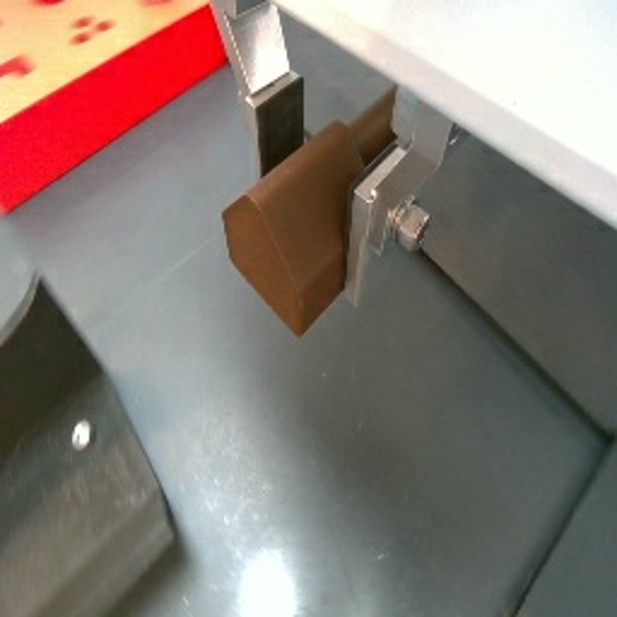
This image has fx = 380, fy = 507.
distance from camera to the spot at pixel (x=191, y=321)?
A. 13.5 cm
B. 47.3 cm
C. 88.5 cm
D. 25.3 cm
D
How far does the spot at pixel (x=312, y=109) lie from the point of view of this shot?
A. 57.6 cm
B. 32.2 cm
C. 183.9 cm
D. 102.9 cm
B
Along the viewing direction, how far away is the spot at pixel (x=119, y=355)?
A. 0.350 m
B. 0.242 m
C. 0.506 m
B
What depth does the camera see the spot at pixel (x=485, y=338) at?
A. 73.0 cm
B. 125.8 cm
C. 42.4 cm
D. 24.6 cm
D
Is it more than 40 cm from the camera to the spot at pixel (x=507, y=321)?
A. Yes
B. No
B
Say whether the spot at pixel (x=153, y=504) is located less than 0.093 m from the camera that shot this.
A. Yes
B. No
B
